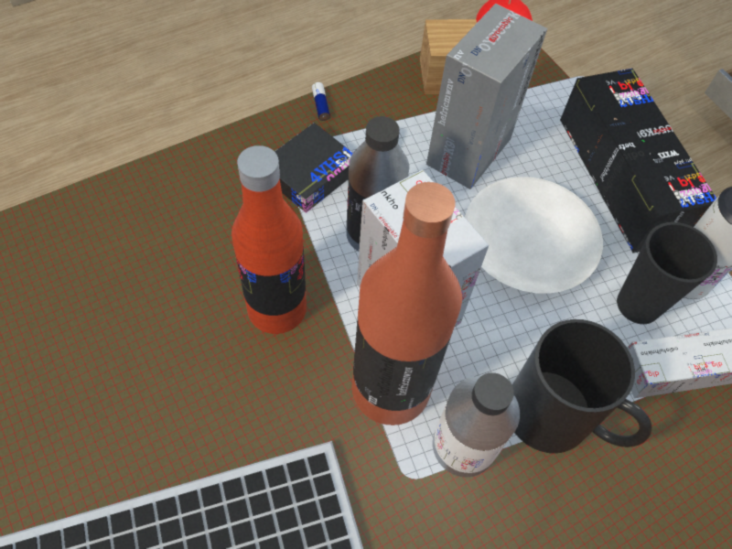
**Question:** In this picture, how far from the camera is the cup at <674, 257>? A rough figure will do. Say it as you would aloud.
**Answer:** twenty-eight inches

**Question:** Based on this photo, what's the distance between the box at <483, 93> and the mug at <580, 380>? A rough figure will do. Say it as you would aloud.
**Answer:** eleven inches

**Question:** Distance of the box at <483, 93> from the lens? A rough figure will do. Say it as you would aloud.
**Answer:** twenty-seven inches

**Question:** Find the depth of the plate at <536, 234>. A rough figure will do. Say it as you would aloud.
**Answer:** thirty-one inches

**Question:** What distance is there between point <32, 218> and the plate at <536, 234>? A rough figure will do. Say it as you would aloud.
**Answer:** twenty-one inches

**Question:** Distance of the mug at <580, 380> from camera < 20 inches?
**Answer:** no

